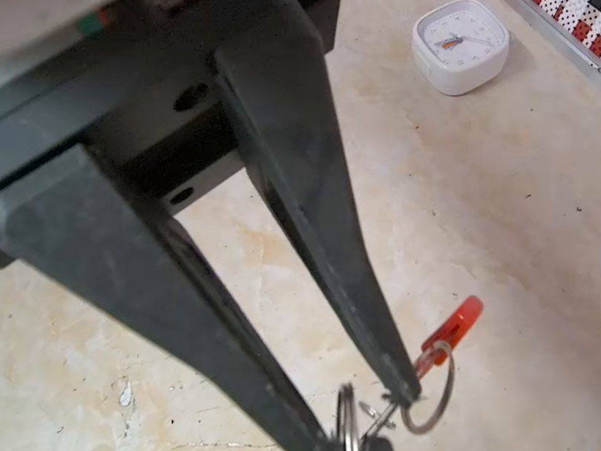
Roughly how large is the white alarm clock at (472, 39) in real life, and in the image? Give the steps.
Real size ≈ 10.0 cm
Edge pixels: (419, 67), (502, 24)
Apparent size = √((502 − 419)² + (67 − 24)²) = 93 px
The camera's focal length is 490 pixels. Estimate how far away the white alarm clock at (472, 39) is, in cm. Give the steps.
Depth = focal length × real size / apparent size = 490 × 10.0 / 93 = 52.7 cm
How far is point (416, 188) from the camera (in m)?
0.476
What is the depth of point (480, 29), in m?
0.540
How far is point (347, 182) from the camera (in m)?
0.102
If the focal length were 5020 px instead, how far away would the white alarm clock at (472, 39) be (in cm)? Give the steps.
Depth = focal length × real size / apparent size = 5020 × 10.0 / 93 = 539.8 cm
